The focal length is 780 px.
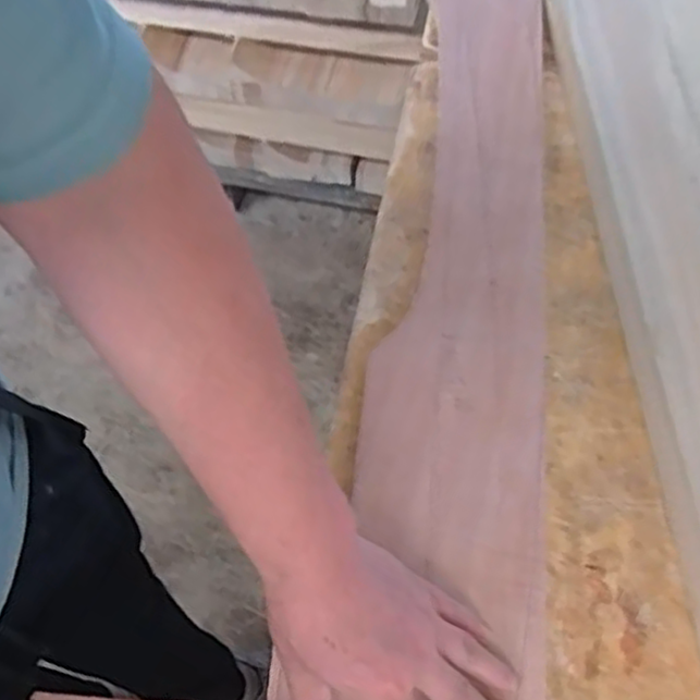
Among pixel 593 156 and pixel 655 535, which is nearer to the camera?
pixel 655 535

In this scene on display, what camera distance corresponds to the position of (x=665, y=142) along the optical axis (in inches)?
28.16

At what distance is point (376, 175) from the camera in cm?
152.8

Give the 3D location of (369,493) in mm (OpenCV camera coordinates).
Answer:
(14, 105, 553)

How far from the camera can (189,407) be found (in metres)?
0.358

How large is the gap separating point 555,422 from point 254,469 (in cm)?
30.6

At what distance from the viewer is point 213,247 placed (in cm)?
33.3

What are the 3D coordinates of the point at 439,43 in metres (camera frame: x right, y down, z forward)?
(0.087, -0.293, 0.844)

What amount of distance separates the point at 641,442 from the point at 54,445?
448 mm

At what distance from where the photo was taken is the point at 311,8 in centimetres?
132.1

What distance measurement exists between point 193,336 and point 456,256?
0.375 metres

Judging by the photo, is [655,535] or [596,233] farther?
[596,233]

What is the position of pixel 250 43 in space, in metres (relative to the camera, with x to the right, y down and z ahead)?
(-0.170, -0.503, 1.436)

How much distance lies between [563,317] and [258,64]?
98.3 centimetres

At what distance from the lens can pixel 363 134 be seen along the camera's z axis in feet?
4.775

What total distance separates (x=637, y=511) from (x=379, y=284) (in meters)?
0.278

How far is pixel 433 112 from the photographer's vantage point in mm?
790

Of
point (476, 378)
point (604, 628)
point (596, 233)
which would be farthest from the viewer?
point (596, 233)

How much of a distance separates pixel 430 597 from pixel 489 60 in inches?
21.85

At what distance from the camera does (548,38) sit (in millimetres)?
830

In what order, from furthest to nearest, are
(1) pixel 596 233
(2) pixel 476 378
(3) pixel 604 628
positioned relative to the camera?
1. (1) pixel 596 233
2. (2) pixel 476 378
3. (3) pixel 604 628

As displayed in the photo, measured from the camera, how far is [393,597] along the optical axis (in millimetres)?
434
